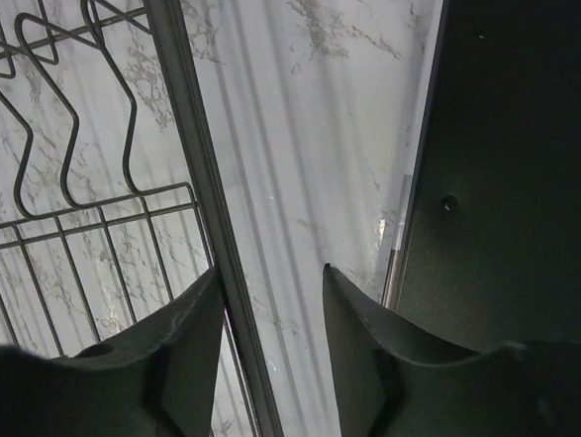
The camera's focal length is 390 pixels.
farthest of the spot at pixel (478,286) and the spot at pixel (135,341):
The spot at pixel (478,286).
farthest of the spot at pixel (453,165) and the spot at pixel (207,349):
The spot at pixel (453,165).
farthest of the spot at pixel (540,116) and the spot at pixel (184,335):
The spot at pixel (540,116).
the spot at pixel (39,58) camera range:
241mm.
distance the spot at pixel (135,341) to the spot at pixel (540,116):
216mm.
